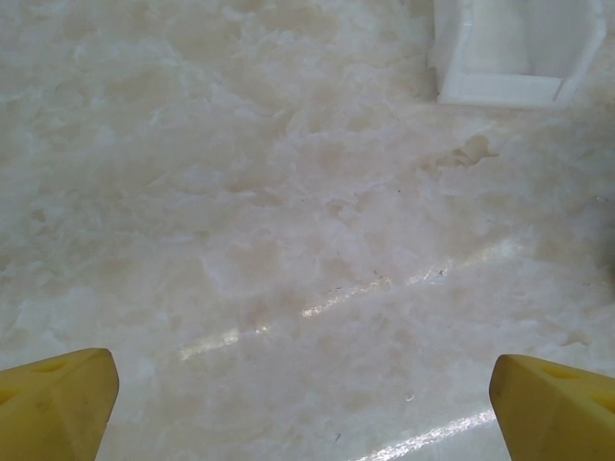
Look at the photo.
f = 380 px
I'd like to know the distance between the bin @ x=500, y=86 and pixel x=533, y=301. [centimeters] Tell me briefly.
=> They're about 19.5cm apart.
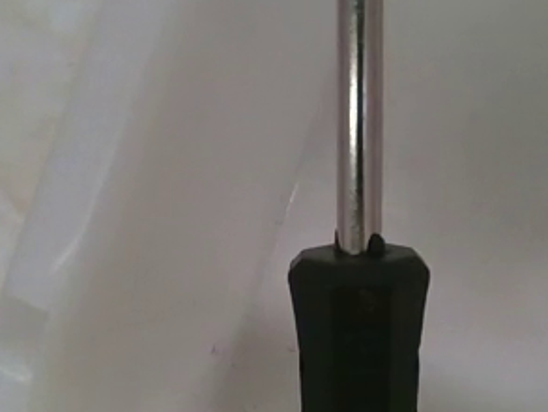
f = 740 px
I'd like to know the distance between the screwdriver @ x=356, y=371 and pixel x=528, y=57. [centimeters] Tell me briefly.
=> They're about 9.7cm apart.
